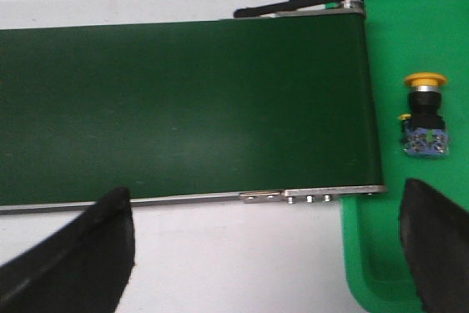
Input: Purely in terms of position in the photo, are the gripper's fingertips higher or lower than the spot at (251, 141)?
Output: lower
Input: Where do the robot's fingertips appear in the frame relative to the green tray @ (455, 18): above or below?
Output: below
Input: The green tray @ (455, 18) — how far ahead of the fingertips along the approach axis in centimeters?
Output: 33.3
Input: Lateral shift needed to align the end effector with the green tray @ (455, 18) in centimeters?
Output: right 19.1
